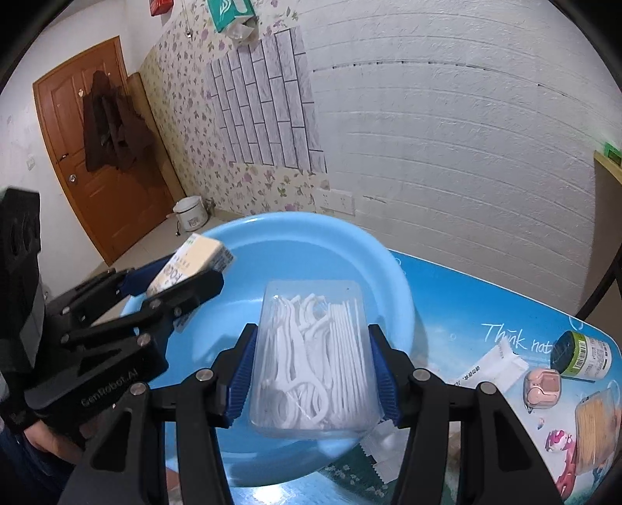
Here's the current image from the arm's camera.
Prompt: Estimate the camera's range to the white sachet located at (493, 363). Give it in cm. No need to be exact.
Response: Somewhere near 17 cm.

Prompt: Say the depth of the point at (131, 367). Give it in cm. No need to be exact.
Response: Looks like 7 cm.

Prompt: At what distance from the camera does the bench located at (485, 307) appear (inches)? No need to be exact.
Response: Estimated at 9 in.

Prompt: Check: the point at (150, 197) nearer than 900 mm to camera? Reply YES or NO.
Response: NO

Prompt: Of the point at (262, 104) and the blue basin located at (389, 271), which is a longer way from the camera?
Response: The point at (262, 104) is the more distant one.

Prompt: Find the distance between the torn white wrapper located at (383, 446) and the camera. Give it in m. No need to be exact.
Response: It's 0.15 m away.

